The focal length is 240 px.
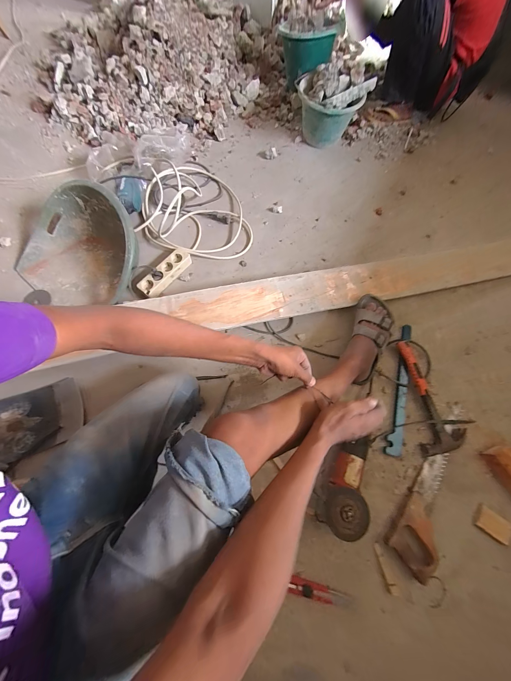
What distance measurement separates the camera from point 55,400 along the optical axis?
679 mm

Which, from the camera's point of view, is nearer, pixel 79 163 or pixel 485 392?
pixel 485 392

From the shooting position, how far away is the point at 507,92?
1.190m

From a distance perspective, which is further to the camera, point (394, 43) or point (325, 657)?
point (394, 43)

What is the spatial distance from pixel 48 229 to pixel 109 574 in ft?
3.350

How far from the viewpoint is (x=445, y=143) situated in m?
1.104

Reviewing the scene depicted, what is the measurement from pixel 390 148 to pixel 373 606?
62.83 inches

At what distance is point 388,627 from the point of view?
52.4cm

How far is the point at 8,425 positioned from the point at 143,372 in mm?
361

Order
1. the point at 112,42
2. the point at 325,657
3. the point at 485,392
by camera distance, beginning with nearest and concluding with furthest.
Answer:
the point at 325,657 < the point at 485,392 < the point at 112,42

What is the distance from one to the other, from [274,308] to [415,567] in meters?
0.693

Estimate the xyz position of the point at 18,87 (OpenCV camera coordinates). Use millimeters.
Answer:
(-1174, -1257, 1207)

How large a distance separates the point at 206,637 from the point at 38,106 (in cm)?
183.6

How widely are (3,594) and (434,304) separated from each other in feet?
3.470

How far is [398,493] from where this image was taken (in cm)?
61.6

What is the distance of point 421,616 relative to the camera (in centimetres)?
53.5

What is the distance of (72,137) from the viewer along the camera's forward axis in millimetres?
1085

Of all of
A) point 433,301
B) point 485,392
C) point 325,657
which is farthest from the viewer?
point 433,301

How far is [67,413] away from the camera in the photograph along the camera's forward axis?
0.675 metres

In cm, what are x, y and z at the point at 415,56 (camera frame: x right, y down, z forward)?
(62.9, -111.8, 95.9)

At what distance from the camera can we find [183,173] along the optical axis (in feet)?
3.218

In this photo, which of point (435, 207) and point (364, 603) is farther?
point (435, 207)

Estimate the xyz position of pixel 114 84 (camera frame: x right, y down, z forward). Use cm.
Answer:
(-62.2, -112.8, 107.2)
